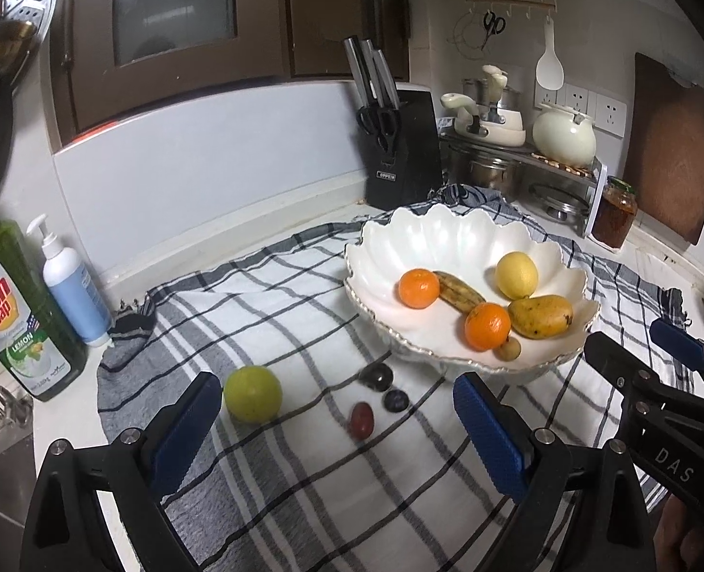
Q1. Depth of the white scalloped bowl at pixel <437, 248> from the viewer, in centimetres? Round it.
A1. 40 cm.

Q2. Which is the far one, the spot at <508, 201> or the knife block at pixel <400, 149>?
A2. Probably the spot at <508, 201>.

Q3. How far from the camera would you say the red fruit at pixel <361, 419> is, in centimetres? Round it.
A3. Close to 22 cm.

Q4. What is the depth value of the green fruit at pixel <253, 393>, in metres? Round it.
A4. Approximately 0.21 m.

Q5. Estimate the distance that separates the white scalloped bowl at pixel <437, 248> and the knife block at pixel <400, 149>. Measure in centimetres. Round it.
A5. It comes to 21 cm.

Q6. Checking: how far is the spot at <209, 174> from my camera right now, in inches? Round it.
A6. Around 15 in.

